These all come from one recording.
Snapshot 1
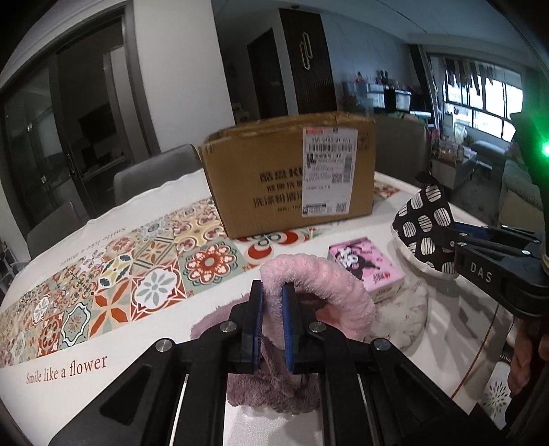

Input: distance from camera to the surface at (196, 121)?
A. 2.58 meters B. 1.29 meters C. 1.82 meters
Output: B. 1.29 meters
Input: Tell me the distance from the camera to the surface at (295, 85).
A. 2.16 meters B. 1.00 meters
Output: A. 2.16 meters
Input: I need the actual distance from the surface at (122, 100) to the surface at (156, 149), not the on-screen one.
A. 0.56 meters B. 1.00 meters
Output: A. 0.56 meters
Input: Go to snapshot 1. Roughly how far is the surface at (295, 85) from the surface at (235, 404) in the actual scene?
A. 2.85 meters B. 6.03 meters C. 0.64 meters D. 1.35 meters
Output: A. 2.85 meters
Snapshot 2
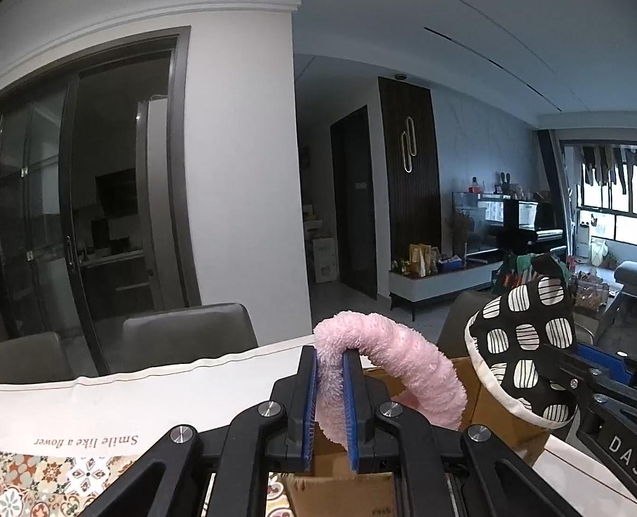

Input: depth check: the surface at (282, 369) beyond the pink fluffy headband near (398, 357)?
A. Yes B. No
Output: A. Yes
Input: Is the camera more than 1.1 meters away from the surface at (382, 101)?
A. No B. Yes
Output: B. Yes
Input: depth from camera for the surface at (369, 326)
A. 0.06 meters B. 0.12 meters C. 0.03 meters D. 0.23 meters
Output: B. 0.12 meters
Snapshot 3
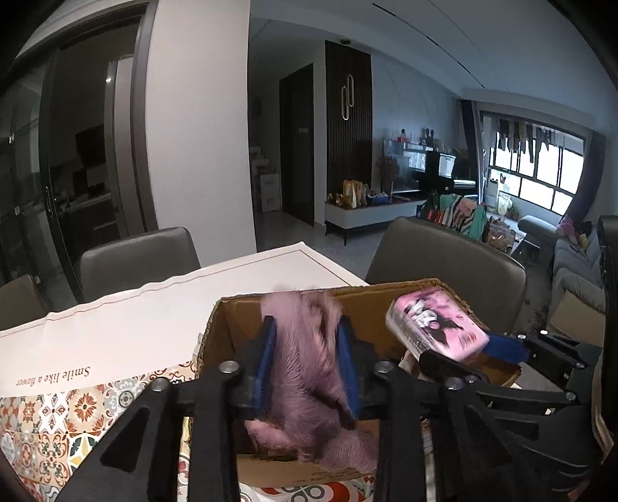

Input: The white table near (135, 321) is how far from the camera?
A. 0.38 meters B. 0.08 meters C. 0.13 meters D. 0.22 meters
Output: A. 0.38 meters
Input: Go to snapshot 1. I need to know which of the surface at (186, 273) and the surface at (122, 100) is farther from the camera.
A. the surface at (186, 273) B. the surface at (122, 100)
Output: B. the surface at (122, 100)
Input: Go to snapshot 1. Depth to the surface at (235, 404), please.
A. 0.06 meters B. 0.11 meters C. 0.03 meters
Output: B. 0.11 meters
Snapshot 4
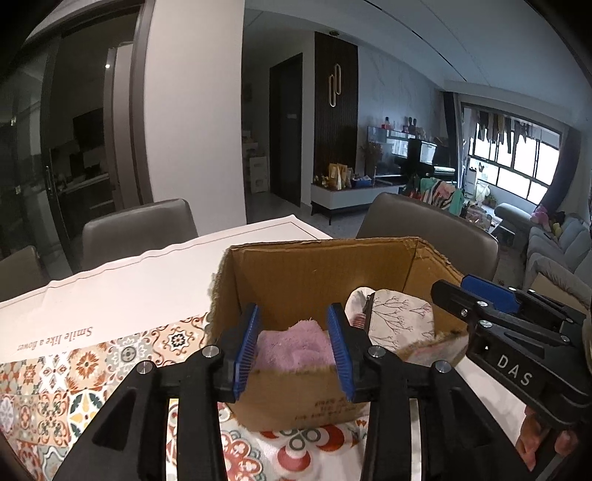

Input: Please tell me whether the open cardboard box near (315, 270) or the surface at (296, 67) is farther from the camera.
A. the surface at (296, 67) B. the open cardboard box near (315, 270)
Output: A. the surface at (296, 67)
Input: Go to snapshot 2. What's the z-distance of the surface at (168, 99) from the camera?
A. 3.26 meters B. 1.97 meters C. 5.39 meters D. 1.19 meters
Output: D. 1.19 meters
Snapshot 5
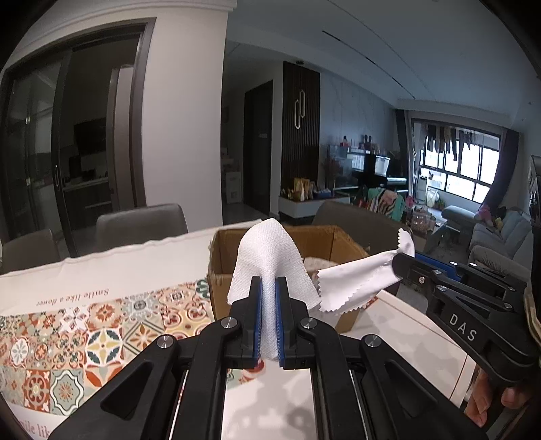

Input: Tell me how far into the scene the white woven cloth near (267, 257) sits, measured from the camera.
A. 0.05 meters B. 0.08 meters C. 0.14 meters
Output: C. 0.14 meters
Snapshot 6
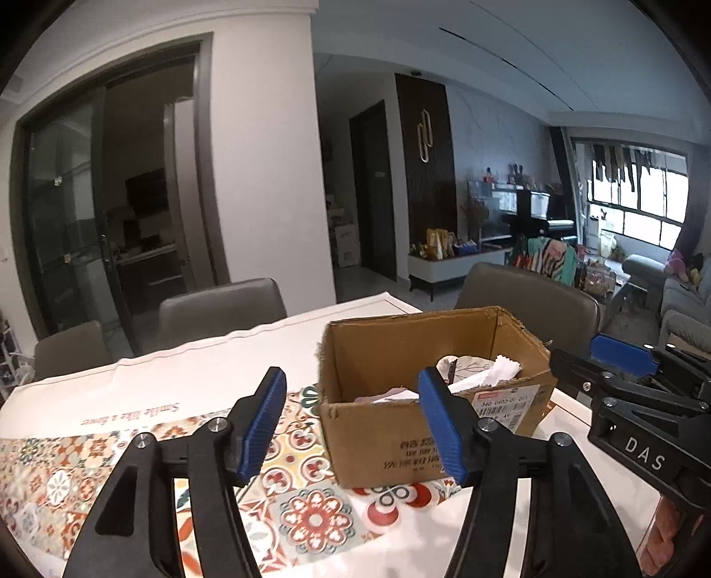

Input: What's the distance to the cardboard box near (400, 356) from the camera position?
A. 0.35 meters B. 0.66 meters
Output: A. 0.35 meters
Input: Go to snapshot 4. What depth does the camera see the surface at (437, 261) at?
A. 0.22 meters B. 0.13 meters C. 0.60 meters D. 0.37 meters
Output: A. 0.22 meters
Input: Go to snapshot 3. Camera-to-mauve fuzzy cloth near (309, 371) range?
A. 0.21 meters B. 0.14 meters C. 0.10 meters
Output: C. 0.10 meters
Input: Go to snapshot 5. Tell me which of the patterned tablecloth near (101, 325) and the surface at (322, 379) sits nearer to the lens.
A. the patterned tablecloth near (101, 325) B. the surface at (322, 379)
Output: B. the surface at (322, 379)
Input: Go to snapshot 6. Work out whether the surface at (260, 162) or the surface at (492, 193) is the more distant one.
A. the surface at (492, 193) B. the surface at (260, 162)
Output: A. the surface at (492, 193)
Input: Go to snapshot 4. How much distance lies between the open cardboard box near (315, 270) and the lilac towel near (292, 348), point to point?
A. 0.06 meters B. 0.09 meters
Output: B. 0.09 meters
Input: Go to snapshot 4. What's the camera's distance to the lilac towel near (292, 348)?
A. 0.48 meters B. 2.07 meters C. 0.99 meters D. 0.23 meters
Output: D. 0.23 meters
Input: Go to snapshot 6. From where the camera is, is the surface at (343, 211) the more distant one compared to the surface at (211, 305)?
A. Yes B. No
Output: A. Yes
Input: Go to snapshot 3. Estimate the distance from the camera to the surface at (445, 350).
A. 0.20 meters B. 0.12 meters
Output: B. 0.12 meters
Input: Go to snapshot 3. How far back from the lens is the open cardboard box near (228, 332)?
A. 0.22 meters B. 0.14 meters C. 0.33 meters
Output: A. 0.22 meters
